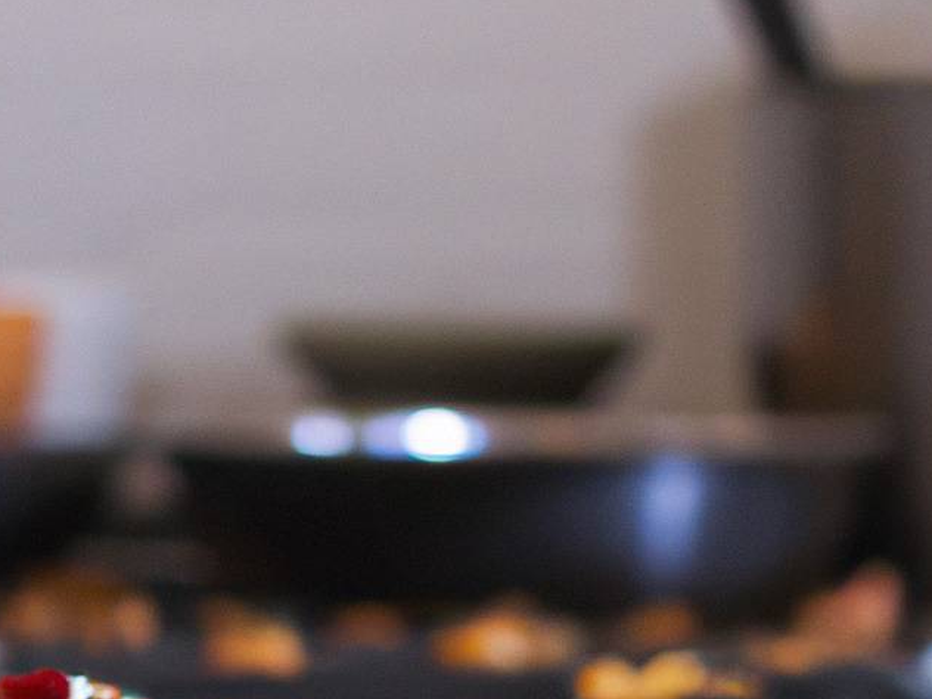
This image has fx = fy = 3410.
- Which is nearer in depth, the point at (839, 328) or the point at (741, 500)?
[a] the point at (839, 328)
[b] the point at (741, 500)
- b
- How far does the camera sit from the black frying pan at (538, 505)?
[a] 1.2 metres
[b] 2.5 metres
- a
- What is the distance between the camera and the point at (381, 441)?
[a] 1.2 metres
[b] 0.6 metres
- a
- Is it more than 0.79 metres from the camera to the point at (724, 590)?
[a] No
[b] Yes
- b
